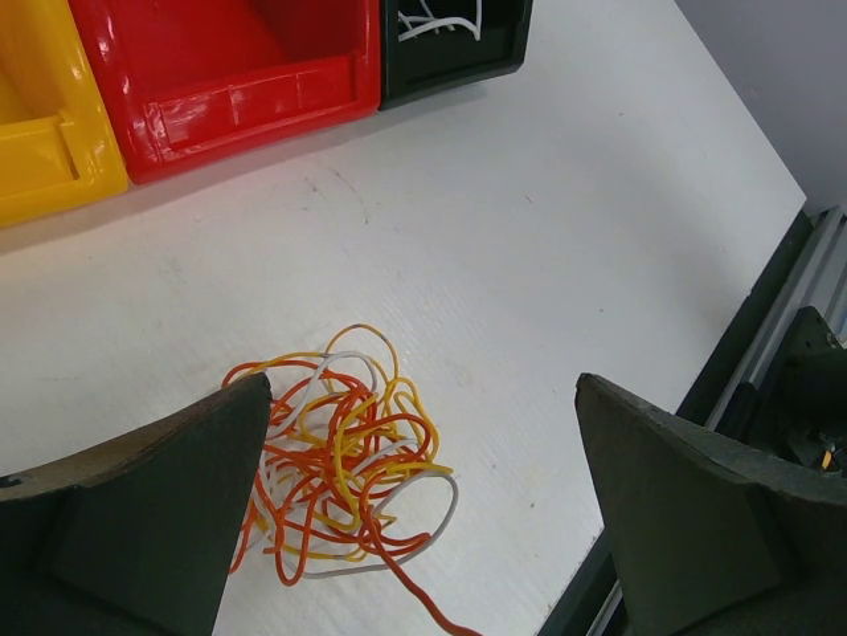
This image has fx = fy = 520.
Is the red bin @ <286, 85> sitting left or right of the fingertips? Left
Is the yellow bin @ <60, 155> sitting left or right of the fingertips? Left
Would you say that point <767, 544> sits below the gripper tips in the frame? Yes
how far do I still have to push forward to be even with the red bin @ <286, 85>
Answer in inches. About 5.1 in
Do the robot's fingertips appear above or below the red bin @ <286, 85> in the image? Below
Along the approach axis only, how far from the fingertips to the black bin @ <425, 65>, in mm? About 186 mm
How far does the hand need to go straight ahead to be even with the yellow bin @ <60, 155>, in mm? About 64 mm
